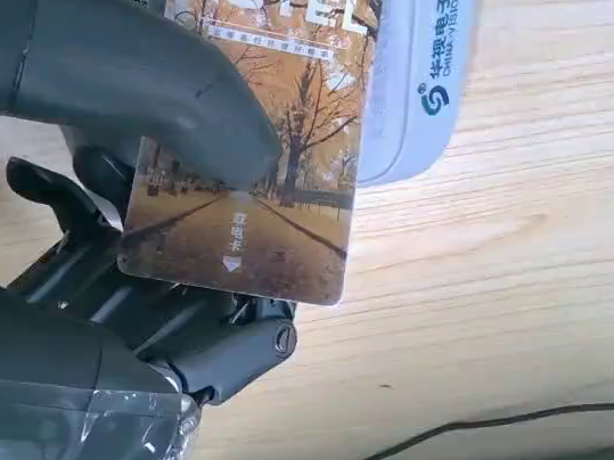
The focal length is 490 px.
Query: Which would the camera see as farther away: the spot at pixel (604, 331) or the spot at pixel (591, 137)?
Result: the spot at pixel (604, 331)
Query: Between the spot at pixel (178, 180) and the spot at pixel (423, 338), what's closest to the camera?
Result: the spot at pixel (178, 180)
Query: What's the as-the-crow-flies distance from the spot at pixel (178, 180) to the spot at pixel (423, 338) (millimetres)? A rough figure will do.
Result: about 205 mm
